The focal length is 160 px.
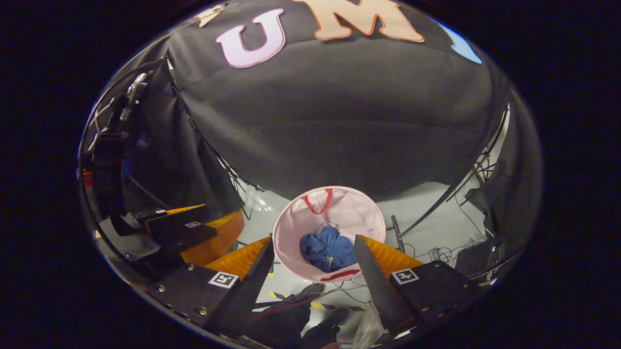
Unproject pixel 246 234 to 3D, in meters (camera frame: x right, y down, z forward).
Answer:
(-0.492, 0.478, 1.029)

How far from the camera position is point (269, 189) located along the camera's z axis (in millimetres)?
1015

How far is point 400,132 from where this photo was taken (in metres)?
0.468

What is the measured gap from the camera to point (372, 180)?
2.324 feet

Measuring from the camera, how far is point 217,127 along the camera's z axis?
58.5 centimetres

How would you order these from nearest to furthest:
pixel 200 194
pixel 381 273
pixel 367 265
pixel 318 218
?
pixel 381 273 → pixel 367 265 → pixel 318 218 → pixel 200 194

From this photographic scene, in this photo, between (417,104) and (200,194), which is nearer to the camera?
(417,104)

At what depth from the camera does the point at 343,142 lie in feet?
1.856

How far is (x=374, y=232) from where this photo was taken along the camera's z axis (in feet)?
1.473

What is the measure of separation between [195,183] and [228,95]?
0.644 metres

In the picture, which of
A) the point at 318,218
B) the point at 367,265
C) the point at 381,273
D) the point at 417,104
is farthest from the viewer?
the point at 318,218

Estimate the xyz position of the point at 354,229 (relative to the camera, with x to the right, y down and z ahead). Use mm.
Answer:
(164, 221, 549)

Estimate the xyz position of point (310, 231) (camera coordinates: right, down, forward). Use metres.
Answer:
(-0.007, 0.253, 0.615)

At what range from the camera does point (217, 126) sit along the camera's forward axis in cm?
58.2

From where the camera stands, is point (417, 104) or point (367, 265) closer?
point (367, 265)

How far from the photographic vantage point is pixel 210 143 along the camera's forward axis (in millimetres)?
682

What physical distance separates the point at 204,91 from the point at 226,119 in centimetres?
21.4

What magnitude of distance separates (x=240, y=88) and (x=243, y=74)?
6.8cm

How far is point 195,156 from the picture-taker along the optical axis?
0.648 meters

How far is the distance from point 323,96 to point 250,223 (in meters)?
1.070

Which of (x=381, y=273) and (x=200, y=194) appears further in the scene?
(x=200, y=194)

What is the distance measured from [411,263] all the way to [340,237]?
1.672ft

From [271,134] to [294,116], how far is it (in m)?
0.141
